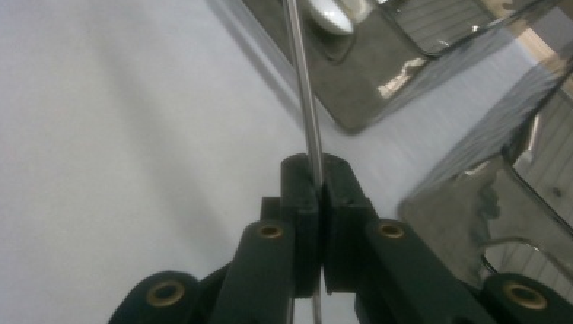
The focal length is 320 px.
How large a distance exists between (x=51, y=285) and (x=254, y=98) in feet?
0.443

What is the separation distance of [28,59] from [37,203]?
8.0 centimetres

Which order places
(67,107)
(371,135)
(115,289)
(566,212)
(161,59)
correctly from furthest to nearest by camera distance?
1. (566,212)
2. (371,135)
3. (161,59)
4. (67,107)
5. (115,289)

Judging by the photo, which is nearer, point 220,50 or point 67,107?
point 67,107

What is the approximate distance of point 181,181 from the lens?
0.161 meters

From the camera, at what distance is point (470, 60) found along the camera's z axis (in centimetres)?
23.3

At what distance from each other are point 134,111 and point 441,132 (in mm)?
206

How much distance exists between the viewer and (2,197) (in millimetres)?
134

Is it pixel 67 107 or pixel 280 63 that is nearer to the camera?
pixel 67 107

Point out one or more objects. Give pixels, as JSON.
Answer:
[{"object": "white spoon", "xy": [330, 10]}, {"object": "thin metal stick", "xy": [301, 76]}]

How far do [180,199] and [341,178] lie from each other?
0.328ft

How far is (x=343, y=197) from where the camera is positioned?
7.6 cm

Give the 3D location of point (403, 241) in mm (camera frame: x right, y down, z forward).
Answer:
(24, 16, 65)

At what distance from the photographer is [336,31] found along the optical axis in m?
0.216

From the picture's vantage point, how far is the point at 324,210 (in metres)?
0.080

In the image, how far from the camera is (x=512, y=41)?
1.034ft

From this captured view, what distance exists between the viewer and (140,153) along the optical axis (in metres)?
0.160

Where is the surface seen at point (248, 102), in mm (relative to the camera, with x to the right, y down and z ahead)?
(-23, -36, 193)
